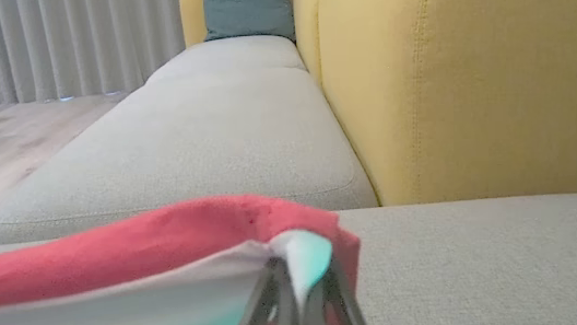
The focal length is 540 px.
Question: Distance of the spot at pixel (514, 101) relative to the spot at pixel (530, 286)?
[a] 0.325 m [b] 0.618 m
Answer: a

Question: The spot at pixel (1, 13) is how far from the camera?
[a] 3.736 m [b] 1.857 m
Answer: a

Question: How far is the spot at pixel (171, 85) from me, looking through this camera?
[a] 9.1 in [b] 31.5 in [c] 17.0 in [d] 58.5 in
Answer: d

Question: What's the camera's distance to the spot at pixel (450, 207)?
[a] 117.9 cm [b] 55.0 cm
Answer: b

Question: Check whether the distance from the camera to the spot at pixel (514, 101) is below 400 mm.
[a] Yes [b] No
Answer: b

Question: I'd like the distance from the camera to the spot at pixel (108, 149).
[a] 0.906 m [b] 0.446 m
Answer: a

